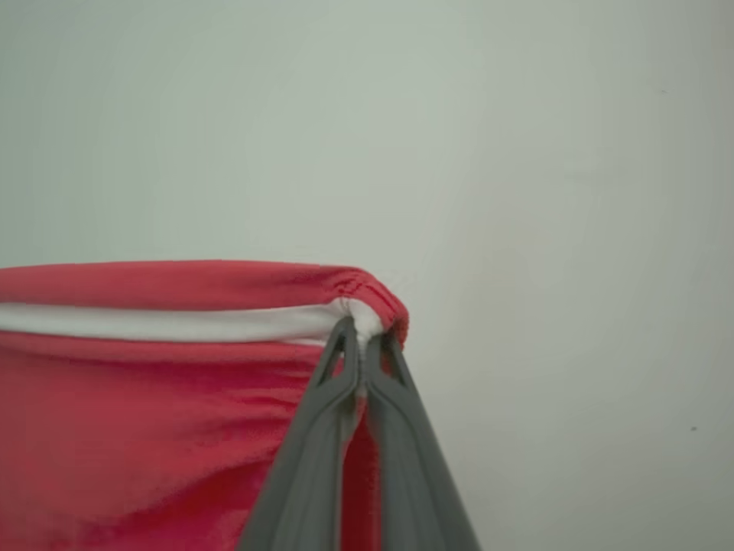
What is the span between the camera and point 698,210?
395 mm

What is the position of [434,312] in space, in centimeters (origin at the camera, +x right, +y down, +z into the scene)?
(8.5, 4.7, 47.8)

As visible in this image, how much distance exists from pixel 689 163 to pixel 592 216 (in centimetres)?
11.0

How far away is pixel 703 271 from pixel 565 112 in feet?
0.761

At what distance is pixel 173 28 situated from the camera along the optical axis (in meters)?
0.517

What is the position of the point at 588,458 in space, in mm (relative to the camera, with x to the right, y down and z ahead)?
(260, 216, 436)

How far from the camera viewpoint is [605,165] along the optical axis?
419 millimetres

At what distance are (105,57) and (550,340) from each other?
724mm

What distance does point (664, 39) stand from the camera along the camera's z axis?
39.9 centimetres

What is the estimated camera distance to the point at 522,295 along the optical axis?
44.8 centimetres

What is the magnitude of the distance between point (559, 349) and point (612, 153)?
23.1 cm

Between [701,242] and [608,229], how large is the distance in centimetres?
9.4

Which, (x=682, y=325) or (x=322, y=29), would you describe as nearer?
(x=682, y=325)

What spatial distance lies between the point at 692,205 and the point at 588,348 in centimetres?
19.1

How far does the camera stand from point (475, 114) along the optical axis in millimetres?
454

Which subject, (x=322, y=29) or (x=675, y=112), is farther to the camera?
(x=322, y=29)

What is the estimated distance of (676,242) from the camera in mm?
403

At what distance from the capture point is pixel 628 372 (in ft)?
1.385

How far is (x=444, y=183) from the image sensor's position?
464mm

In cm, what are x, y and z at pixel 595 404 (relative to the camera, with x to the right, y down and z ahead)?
(26.5, 15.0, 43.0)

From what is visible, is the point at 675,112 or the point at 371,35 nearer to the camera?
the point at 675,112
